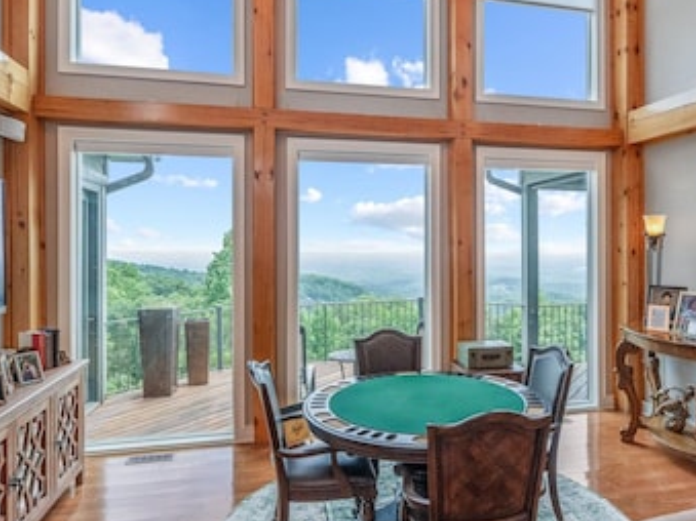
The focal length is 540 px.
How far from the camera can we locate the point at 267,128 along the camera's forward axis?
4189 mm

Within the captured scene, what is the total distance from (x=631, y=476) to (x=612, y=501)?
0.43 m

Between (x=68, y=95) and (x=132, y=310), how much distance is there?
1.61 metres

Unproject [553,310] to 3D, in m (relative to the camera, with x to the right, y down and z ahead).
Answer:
(1.90, 0.46, 4.82)

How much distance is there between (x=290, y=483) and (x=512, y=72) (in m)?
3.79

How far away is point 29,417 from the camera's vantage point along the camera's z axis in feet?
9.33

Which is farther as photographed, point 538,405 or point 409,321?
point 409,321

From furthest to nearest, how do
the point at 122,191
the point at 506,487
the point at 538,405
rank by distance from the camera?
the point at 122,191 > the point at 538,405 > the point at 506,487

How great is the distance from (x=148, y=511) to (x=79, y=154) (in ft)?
8.23

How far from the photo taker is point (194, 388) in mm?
4722

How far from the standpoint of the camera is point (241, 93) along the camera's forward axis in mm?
4241

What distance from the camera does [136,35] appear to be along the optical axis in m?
4.17

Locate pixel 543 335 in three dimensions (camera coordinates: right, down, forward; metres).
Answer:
(1.80, 0.68, 4.82)

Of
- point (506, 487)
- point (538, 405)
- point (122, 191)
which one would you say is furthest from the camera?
point (122, 191)

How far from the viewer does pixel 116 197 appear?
13.6 ft

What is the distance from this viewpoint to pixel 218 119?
13.5 feet

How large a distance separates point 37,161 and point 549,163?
398 centimetres

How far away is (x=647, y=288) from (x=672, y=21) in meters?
2.25

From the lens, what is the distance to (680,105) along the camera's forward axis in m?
3.94

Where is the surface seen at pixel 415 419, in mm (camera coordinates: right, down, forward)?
(307, 689, 2362)

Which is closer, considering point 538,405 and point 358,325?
point 538,405

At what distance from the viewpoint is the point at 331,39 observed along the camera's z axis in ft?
14.4
